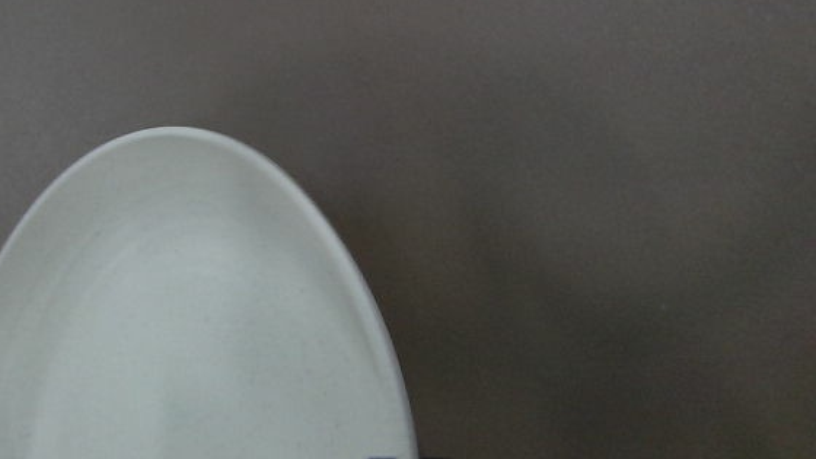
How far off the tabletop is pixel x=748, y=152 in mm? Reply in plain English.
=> Pixel x=748, y=152 is 0 mm above the tabletop.
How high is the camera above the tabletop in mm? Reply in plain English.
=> The lens's height over the tabletop is 200 mm.
